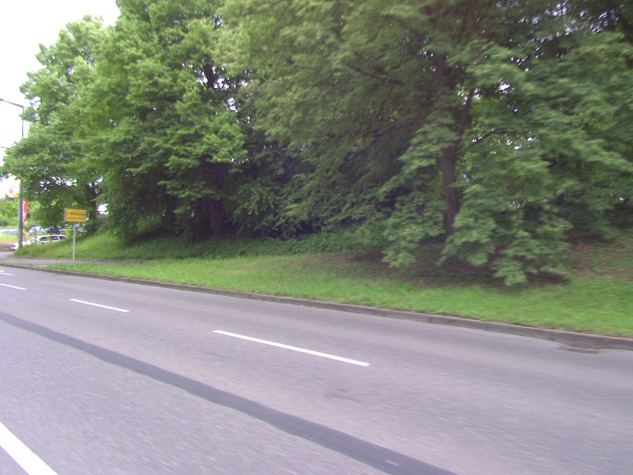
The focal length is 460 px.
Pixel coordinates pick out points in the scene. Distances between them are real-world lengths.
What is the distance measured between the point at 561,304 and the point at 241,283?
26.5 feet

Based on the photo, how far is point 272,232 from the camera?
23.5 metres

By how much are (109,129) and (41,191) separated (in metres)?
15.0

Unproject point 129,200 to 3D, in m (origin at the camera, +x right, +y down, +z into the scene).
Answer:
(-11.49, -2.20, 28.64)

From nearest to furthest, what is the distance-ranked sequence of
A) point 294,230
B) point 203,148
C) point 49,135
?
point 203,148, point 294,230, point 49,135

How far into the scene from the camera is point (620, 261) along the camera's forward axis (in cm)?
1029

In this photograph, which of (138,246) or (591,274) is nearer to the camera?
(591,274)

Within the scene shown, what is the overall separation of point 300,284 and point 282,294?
101 centimetres

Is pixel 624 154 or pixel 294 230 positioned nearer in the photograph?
pixel 624 154

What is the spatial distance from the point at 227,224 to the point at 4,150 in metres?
19.3

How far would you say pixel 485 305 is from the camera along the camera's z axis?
27.6 feet

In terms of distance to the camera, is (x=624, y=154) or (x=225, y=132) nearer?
(x=624, y=154)

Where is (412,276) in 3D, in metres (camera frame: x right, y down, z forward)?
(2.51, 1.01, 12.11)

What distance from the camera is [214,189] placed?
848 inches

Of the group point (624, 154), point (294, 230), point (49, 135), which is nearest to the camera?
point (624, 154)

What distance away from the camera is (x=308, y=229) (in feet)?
79.9

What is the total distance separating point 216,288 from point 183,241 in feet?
49.5

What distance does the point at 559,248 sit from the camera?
11.7m

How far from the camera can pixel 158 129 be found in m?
23.2

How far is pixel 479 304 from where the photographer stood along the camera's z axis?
8.46 metres

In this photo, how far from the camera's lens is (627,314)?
25.0 feet

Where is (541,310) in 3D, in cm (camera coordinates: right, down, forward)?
(390, 123, 798)

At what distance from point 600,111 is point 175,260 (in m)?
16.3
